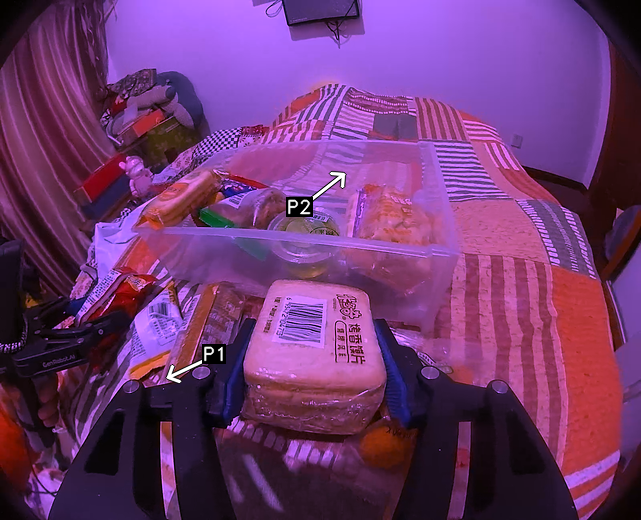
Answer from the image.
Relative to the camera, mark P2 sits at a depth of 26.1 centimeters.
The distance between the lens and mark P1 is 11.7 centimeters.
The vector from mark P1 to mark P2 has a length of 25.0 centimeters.
